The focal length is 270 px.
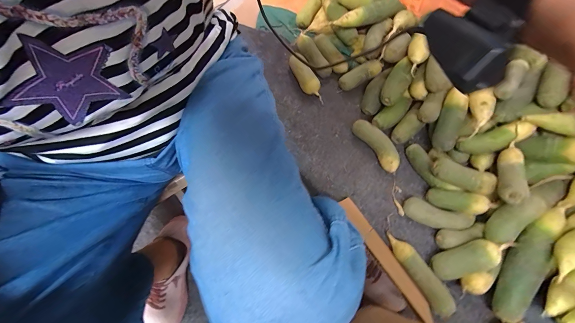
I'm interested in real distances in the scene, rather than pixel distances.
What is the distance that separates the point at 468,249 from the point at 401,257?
12.7 cm

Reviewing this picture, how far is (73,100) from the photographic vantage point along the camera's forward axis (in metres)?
0.223

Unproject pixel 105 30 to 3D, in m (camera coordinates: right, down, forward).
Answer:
(-0.135, -0.097, 0.200)

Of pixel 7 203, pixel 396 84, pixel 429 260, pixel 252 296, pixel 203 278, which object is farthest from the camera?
pixel 396 84

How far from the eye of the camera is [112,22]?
0.195 m

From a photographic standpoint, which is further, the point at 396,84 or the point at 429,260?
the point at 396,84

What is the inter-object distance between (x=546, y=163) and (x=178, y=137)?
751 millimetres

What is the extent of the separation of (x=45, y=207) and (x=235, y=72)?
0.855ft

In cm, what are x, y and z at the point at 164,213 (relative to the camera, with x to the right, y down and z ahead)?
(-28.4, 12.0, 62.6)

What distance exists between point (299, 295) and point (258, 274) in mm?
28

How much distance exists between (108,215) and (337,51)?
70.0cm

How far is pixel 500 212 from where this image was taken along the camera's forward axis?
0.560 m

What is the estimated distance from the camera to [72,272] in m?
0.272

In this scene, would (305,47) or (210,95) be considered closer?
(210,95)

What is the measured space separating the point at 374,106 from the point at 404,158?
0.159 metres

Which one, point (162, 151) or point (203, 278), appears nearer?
point (203, 278)

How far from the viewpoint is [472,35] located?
0.178 metres

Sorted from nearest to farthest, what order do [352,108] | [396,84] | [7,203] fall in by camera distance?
[7,203]
[396,84]
[352,108]

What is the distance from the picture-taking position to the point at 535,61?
616 millimetres

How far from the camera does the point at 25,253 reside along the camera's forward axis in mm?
257

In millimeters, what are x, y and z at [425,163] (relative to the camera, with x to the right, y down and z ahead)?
(335, 5, 653)

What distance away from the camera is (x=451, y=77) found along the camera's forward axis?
7.35 inches

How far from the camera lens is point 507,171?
1.874 ft
